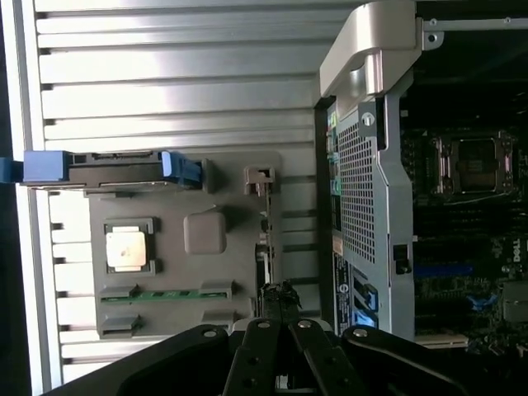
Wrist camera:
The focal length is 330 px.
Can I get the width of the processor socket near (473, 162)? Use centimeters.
8.6cm
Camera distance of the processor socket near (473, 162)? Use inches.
14.3in
